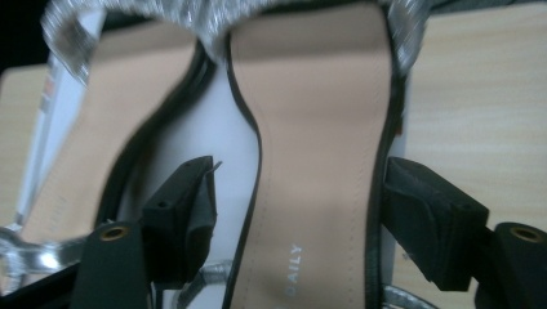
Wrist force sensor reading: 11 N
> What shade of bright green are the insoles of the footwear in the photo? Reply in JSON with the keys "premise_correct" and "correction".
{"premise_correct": false, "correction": "The insoles are beige, not bright green."}
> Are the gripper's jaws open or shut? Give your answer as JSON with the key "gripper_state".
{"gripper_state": "open"}
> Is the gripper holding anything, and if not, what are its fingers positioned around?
It doesn't appear to be gripping anything yet; its fingers are on either side of a shoe.
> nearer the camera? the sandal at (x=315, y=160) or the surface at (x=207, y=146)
sandal at (x=315, y=160)
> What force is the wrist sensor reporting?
11 N
